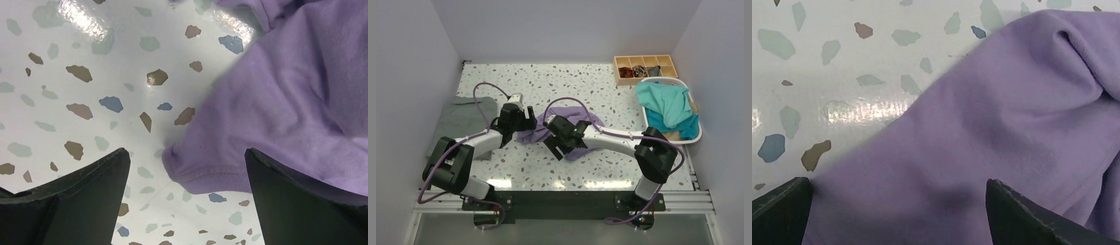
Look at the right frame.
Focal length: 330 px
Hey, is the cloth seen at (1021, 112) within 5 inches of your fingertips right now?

yes

